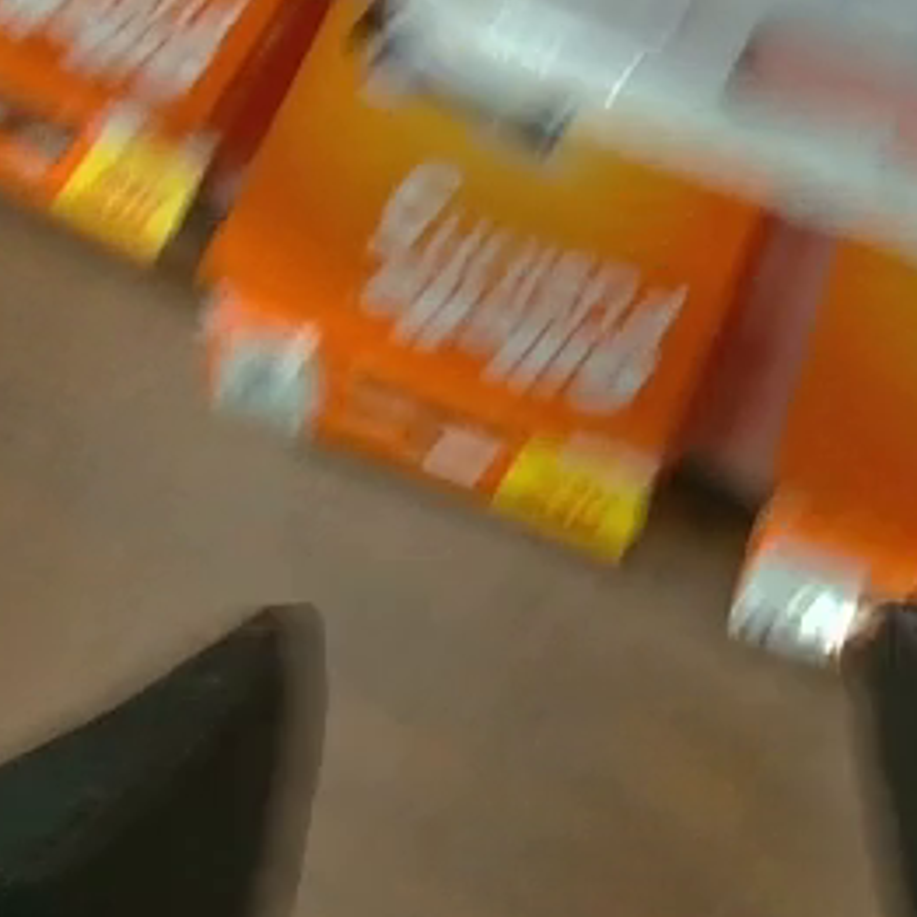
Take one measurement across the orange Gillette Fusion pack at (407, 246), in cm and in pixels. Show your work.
True span ≈ 10.0 cm
Endpoints: (247, 180), (703, 369)
Apparent span = √((703 - 247)² + (369 - 180)²) = 494 px
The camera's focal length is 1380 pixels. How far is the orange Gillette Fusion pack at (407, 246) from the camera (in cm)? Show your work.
Depth = focal length · true span / apparent span = 1380 · 10.0 / 494 = 27.9 cm
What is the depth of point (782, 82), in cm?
12.1
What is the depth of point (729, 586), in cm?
30.6
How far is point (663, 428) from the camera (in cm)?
26.2
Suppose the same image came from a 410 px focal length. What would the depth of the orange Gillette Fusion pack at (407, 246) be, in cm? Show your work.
Depth = focal length · true span / apparent span = 410 · 10.0 / 494 = 8.3 cm
